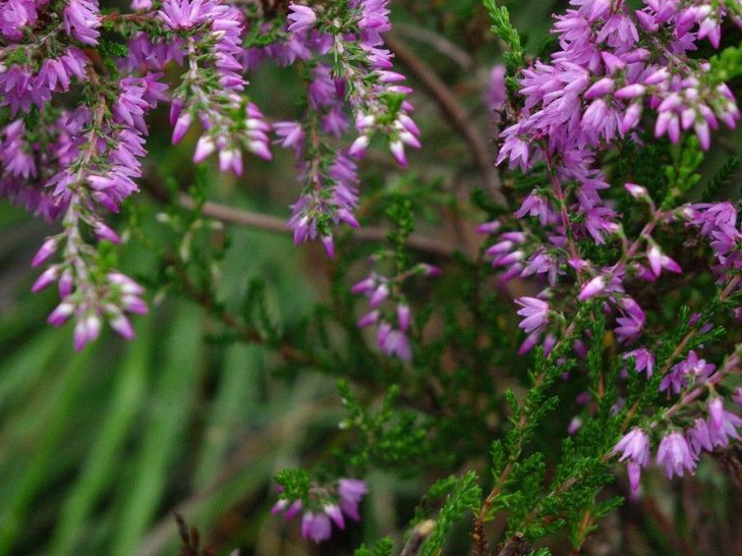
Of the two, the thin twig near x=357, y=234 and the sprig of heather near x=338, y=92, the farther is the thin twig.
